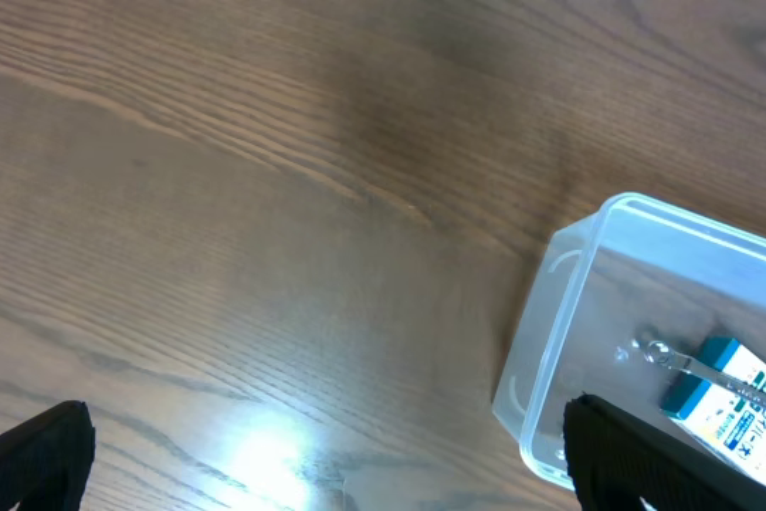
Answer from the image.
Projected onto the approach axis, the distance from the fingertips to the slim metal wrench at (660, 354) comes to 9.0 inches.
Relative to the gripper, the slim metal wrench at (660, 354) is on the right.
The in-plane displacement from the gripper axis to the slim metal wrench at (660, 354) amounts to 10.2 inches right and 6.5 inches down.
